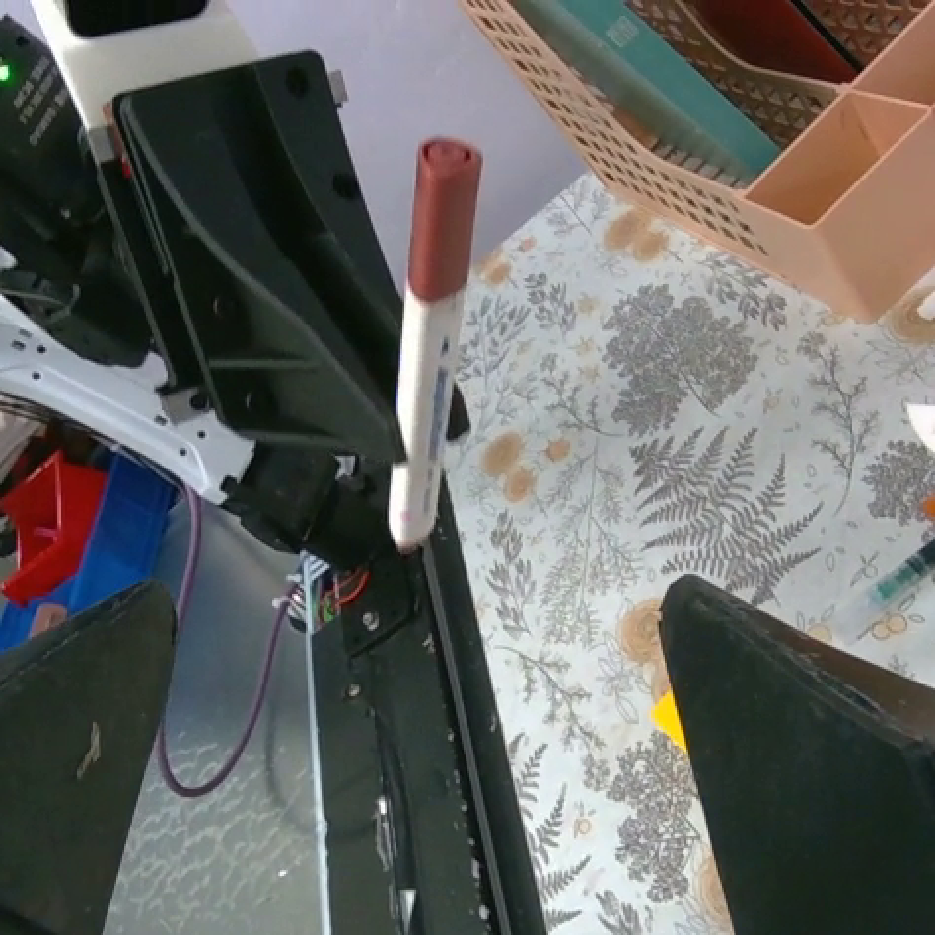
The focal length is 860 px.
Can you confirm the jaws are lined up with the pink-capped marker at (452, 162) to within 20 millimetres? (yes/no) No
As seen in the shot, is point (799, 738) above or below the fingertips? Below
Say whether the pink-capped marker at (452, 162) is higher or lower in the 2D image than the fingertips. Higher
